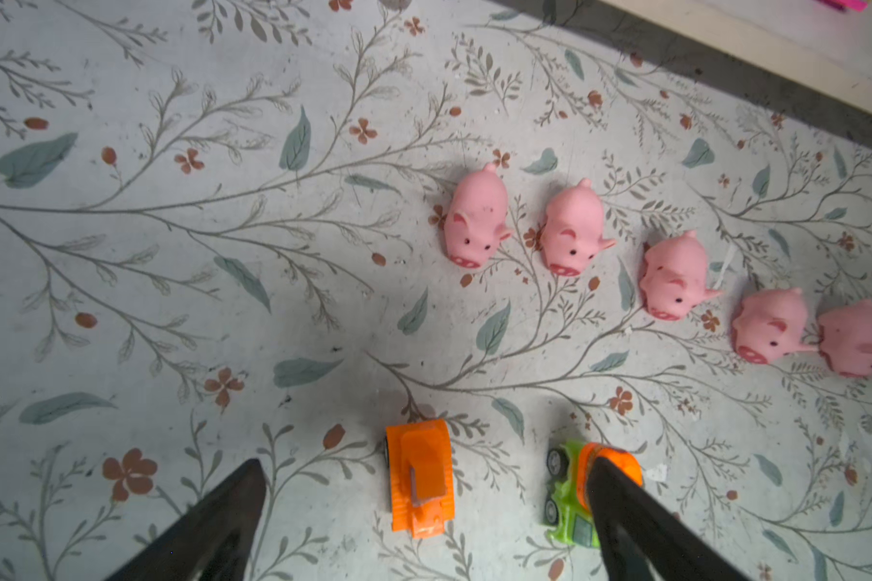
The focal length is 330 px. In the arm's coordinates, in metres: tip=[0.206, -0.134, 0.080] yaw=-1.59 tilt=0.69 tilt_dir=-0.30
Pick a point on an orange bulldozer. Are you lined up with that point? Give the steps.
Orange bulldozer: pixel (421, 478)
Spot straight below the gripper: (395, 437)
Offset right in the image ≈ 0.008 m
Offset up in the image ≈ -0.012 m
Image right, in the arm's axes = (cos(yaw), sin(yaw)) = (cos(-1.59), sin(-1.59)) = (-0.019, -1.000)
Image up, in the arm's axes = (-sin(yaw), cos(yaw)) = (1.000, -0.019)
Move = offset right × image right + offset up × image up = 0.008 × (-0.019, -1.000) + (-0.012) × (1.000, -0.019) = (-0.012, -0.008) m
New position = tip + move = (0.206, -0.134) + (-0.012, -0.008) = (0.194, -0.142) m
Length of the move = √((-0.012)² + (-0.008)²) = 0.014 m
Lined up (within 0.02 m)? 0.014 < 0.02, so yes
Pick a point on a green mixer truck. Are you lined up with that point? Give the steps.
Green mixer truck: pixel (564, 483)
Spot straight below the gripper: (395, 437)
Offset right in the image ≈ 0.088 m
Offset up in the image ≈ -0.026 m
Image right, in the arm's axes = (cos(yaw), sin(yaw)) = (cos(-1.59), sin(-1.59)) = (-0.019, -1.000)
Image up, in the arm's axes = (-sin(yaw), cos(yaw)) = (1.000, -0.019)
Move = offset right × image right + offset up × image up = 0.088 × (-0.019, -1.000) + (-0.026) × (1.000, -0.019) = (-0.028, -0.088) m
New position = tip + move = (0.206, -0.134) + (-0.028, -0.088) = (0.178, -0.222) m
Length of the move = √((-0.028)² + (-0.088)²) = 0.092 m
Lined up (within 0.02 m)? 0.092 ≥ 0.02, so no
